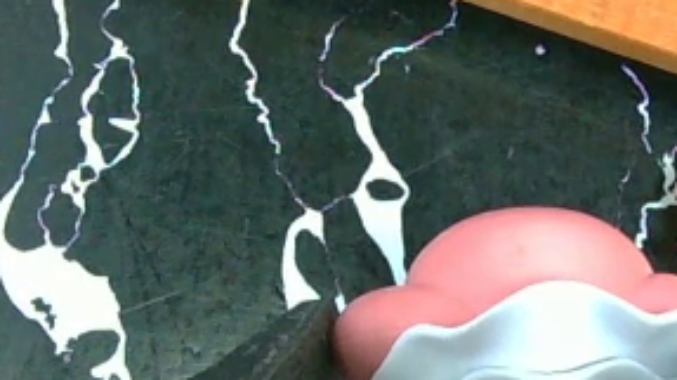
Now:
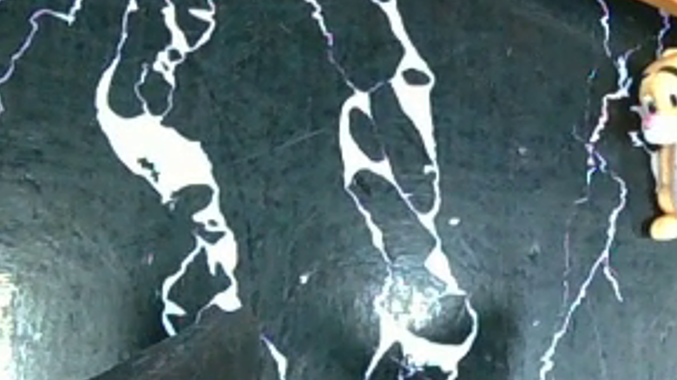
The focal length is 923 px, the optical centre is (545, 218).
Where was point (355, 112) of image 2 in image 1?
[303, 235]
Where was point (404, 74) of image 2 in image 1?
[370, 186]
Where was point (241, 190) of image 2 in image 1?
[154, 336]
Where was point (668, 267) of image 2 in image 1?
out of view
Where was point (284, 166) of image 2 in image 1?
[209, 306]
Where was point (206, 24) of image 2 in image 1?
[128, 136]
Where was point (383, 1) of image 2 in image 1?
[347, 97]
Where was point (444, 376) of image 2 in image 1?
out of view
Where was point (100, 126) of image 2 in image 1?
out of view
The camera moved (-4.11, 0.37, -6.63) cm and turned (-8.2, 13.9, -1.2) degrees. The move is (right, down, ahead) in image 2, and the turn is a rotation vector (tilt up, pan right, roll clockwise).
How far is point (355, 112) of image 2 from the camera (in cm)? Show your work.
Same point in image 1: (303, 235)
Lens distortion: small
With the camera's turn undone = (303, 235) rotated by (8.2, -13.9, 1.2) degrees = (39, 88)
Shift in x = 39 - 355 = -316 px
Pixels from centre = 39 - 545 = -506 px
Depth = (focal length · move right - pixels from centre · move ahead) / shift = (923 · (-4.11) - (-506) · (-6.63)) / (-316) = (-3793.53 - 3354.78) / (-316) = -7148.31 / (-316) = 22.6 cm
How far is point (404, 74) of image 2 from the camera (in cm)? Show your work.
Same point in image 1: (370, 186)
Lens distortion: small
With the camera's turn undone = (370, 186) rotated by (8.2, -13.9, 1.2) degrees = (118, 37)
Shift in x = 118 - 404 = -286 px
Pixels from centre = 118 - 545 = -427 px
Depth = (focal length · move right - pixels from centre · move ahead) / shift = (923 · (-4.11) - (-427) · (-6.63)) / (-286) = (-3793.53 - 2831.01) / (-286) = -6624.54 / (-286) = 23.2 cm
